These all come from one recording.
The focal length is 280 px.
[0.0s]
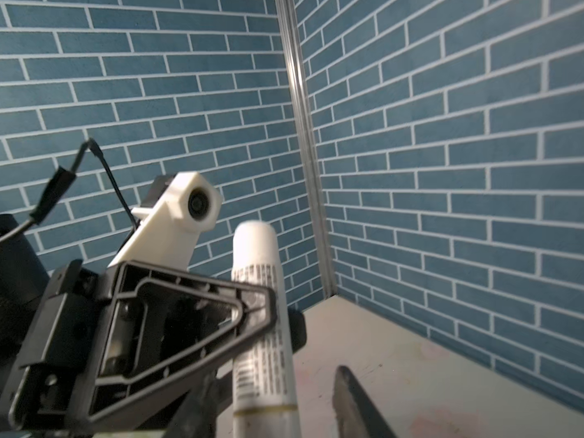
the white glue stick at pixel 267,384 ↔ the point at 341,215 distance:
27.8 inches
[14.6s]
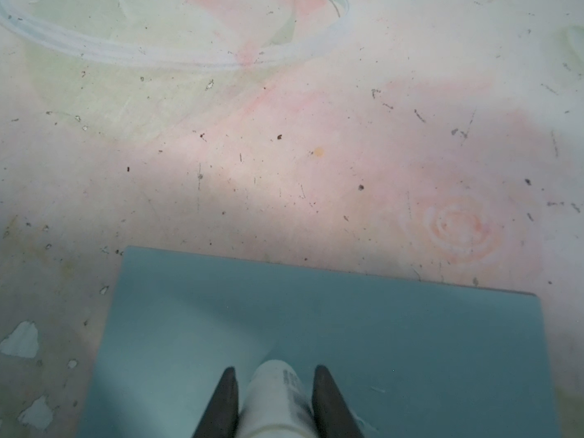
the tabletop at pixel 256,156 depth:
6.7 inches
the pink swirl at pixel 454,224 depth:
6.4 inches
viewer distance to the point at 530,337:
5.8 inches
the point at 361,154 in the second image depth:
6.8 inches
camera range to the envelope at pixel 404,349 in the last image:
5.6 inches
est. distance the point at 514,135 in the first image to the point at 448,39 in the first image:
6.9 inches
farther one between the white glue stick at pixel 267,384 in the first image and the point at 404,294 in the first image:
the point at 404,294 in the first image
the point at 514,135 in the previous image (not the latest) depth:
16.9 inches
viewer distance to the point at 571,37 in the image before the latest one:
14.2 inches
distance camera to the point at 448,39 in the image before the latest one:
18.4 inches
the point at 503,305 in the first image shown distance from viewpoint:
19.7 inches
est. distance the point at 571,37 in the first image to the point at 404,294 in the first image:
19.3 inches
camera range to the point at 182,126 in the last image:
6.9 inches
